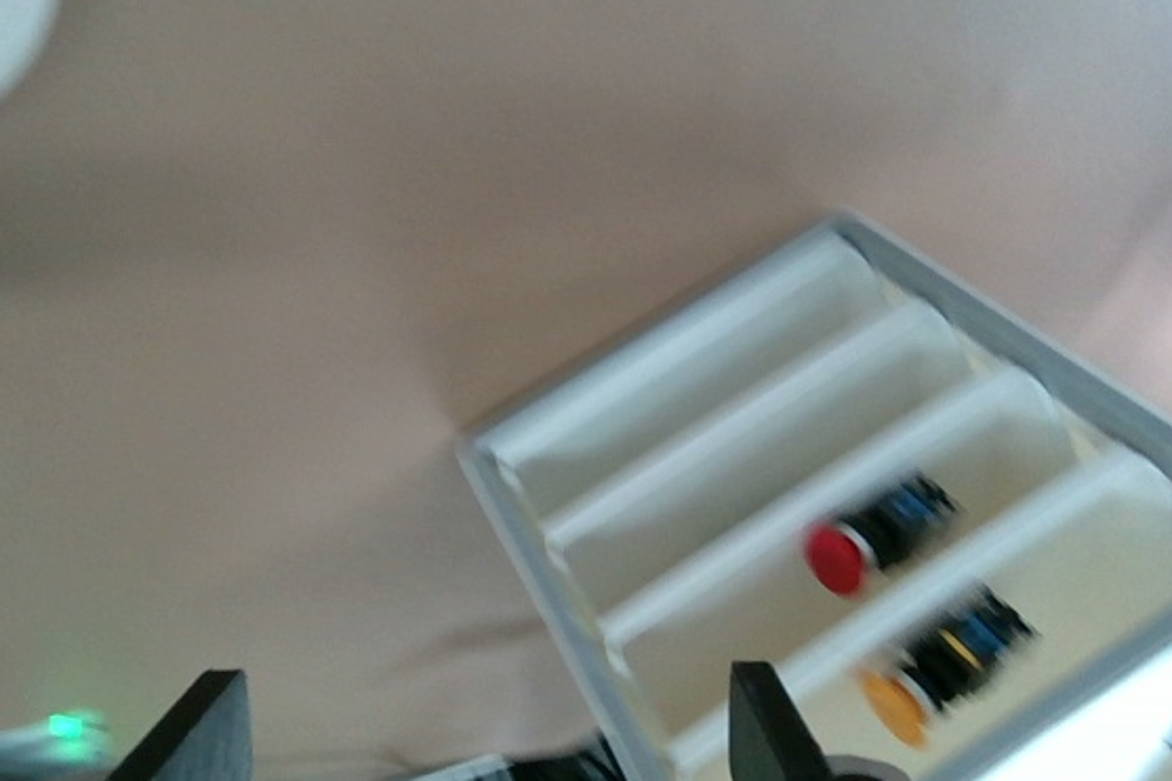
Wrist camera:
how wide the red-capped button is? 1.3 inches.
